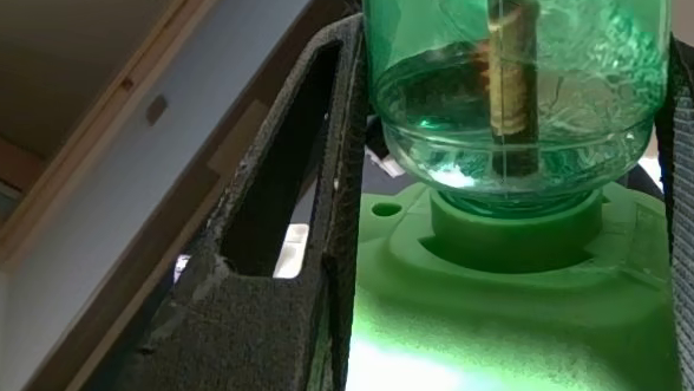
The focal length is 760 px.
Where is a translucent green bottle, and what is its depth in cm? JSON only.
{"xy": [516, 0], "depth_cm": 10.6}
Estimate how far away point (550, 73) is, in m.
0.11
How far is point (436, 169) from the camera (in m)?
0.12
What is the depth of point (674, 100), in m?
0.12
